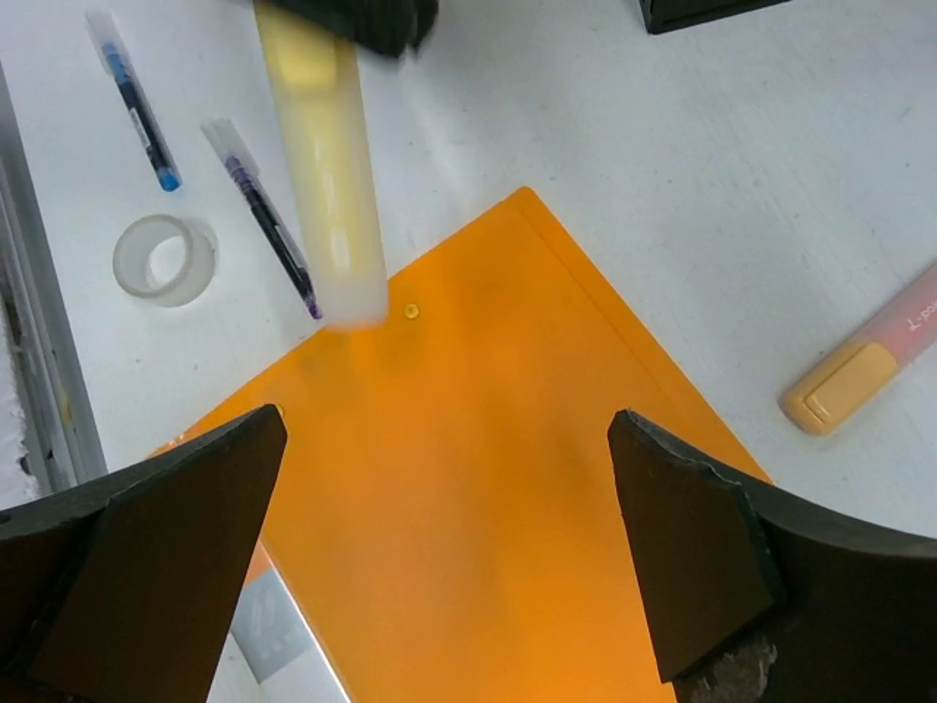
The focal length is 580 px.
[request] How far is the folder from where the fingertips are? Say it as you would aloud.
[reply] Thirteen centimetres.
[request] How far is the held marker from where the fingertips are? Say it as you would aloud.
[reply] Eight centimetres.
